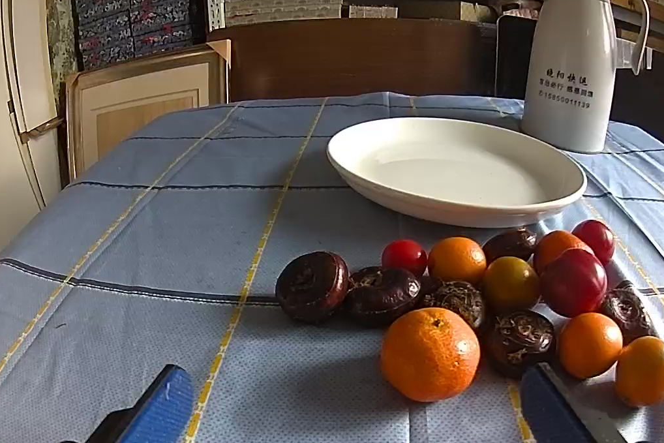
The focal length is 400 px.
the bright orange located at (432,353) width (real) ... 5 cm
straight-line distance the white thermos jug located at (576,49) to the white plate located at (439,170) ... 30 cm
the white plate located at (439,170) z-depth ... 41 cm
